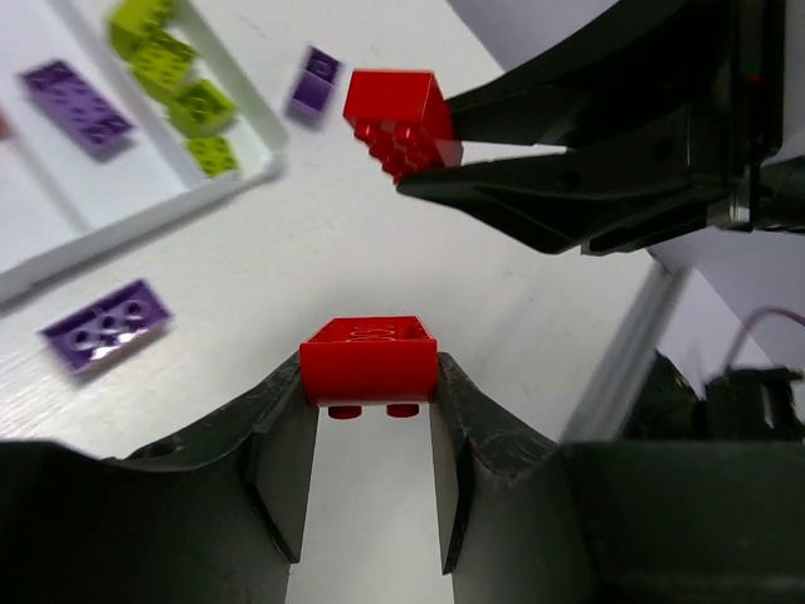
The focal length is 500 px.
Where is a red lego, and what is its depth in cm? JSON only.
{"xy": [395, 110], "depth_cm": 17.7}
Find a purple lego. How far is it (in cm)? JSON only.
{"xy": [105, 327], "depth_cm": 29.4}
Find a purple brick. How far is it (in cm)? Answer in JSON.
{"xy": [315, 88], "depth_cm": 41.0}
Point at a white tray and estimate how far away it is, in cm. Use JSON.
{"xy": [71, 206], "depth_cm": 31.7}
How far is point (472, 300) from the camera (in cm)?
46.9
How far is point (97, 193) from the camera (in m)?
0.33
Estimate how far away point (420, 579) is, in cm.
35.8
